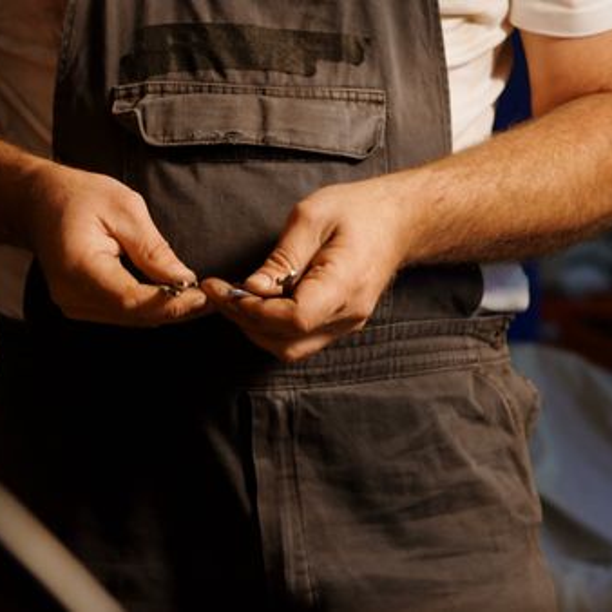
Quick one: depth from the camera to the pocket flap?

It's about 137 centimeters away.

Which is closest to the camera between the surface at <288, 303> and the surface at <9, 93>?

The surface at <288, 303>, it seems.

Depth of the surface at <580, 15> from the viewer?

I'd estimate 143 centimeters.

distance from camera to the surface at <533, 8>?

Around 144 centimeters.

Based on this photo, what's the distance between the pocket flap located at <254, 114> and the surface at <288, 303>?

Around 18 centimeters.

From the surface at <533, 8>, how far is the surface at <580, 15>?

I'd say 3 centimeters.

